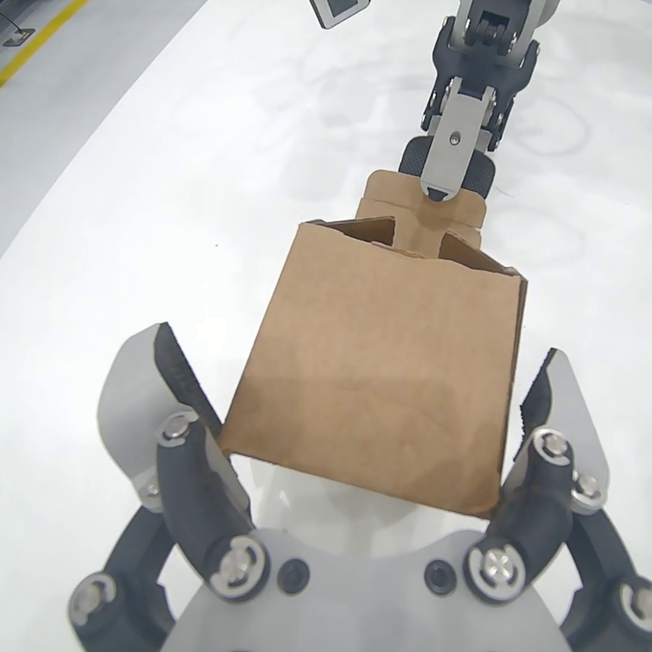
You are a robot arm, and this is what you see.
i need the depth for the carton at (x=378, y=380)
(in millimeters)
Close to 101mm.
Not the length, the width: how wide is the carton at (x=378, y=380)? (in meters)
About 0.079m, judging by the image.
